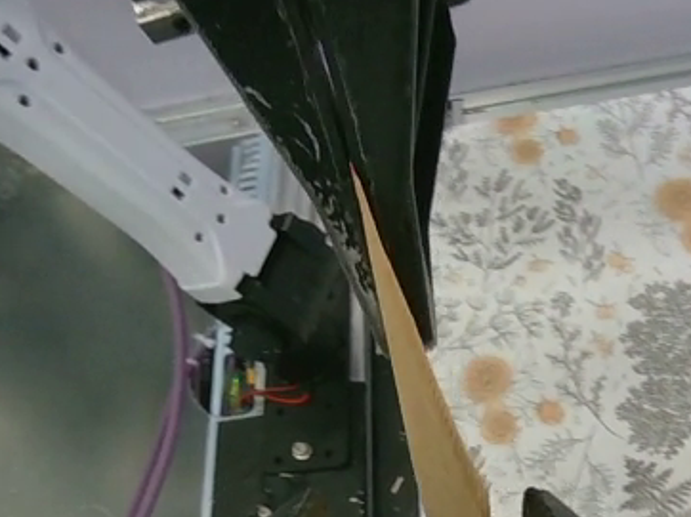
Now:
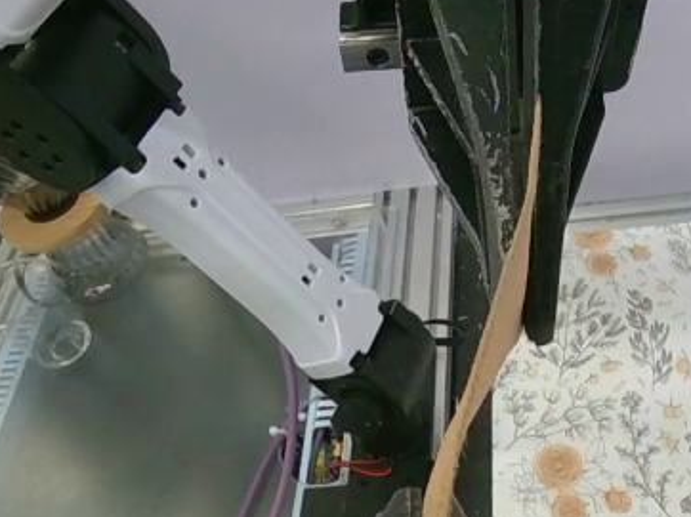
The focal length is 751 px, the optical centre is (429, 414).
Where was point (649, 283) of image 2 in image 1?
[578, 170]
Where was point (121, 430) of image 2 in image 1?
[16, 371]
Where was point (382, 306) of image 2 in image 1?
[274, 221]
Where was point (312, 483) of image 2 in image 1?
[226, 415]
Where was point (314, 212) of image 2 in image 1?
[209, 112]
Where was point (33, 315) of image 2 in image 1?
out of view
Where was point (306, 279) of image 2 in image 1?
[177, 192]
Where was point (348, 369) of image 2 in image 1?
[234, 294]
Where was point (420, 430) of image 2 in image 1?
[332, 352]
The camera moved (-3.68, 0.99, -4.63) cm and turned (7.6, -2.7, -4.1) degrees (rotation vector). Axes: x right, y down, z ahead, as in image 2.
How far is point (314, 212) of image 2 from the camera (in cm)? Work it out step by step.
In image 1: (209, 112)
Lens distortion: small
Corrected for the turn = (209, 112) rotated by (-7.6, 2.7, 4.1) degrees = (273, 213)
Shift in x = 273 − 314 = -41 px
Pixels from centre = 273 − 429 = -156 px
Depth = (focal length × move right − pixels from centre × move ahead) / shift = (751 × (-3.68) − (-156) × (-4.63)) / (-41) = (-2763.68 − 722.28) / (-41) = -3485.96 / (-41) = 85.0 cm
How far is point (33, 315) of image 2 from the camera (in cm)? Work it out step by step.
In image 1: out of view, so can't triangulate
Depth by eye ≈ 83.5 cm
